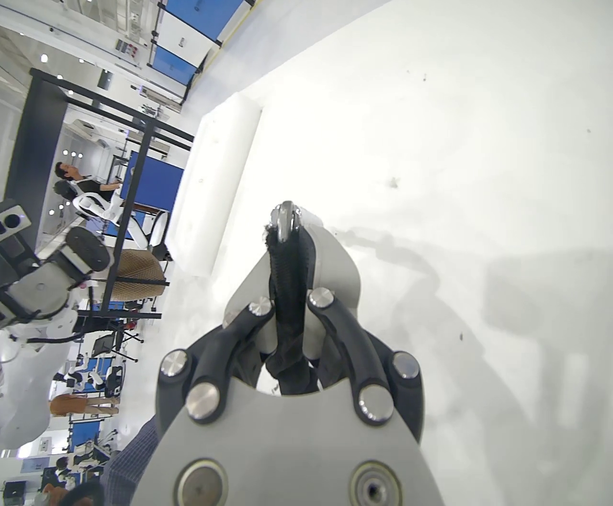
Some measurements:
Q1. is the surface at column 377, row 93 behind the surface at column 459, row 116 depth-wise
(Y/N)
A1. Y.

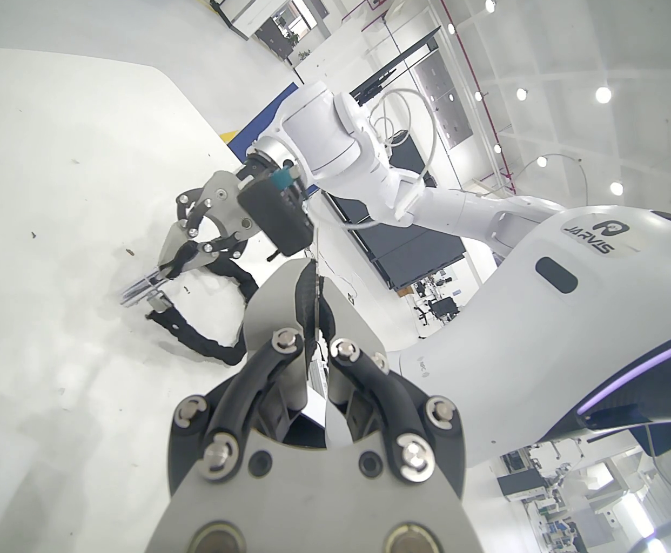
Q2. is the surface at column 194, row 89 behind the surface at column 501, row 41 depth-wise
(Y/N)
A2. N.

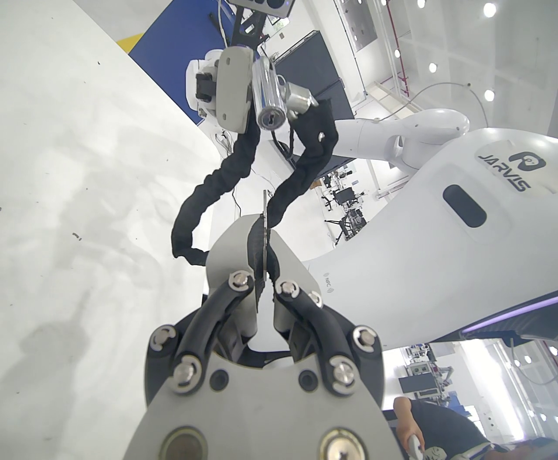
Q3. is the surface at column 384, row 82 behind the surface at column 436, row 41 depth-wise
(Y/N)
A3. Y.

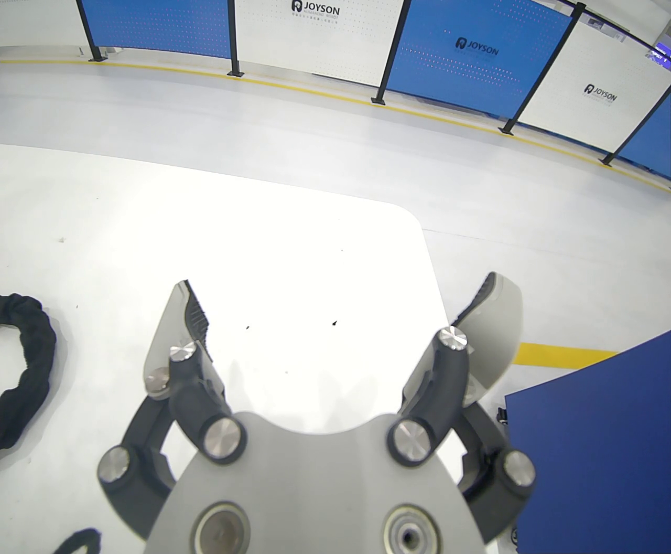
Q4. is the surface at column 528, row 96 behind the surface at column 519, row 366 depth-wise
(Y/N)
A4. Y.

